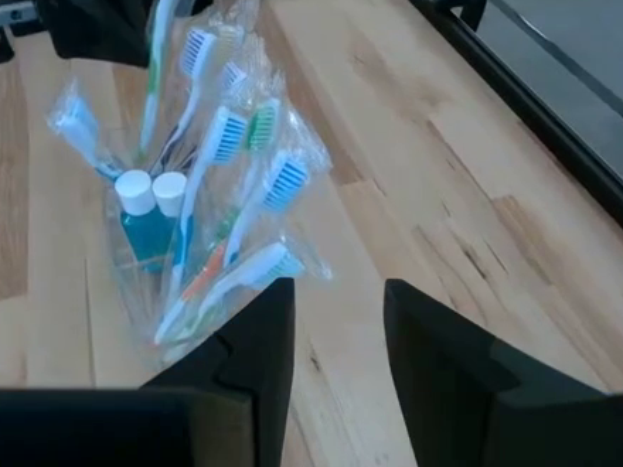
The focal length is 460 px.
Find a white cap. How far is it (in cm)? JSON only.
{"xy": [133, 181], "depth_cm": 28.8}
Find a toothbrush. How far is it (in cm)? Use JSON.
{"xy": [272, 195], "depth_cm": 20.0}
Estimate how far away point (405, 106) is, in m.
0.489
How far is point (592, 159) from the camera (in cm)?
43.1
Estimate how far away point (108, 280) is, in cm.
35.0
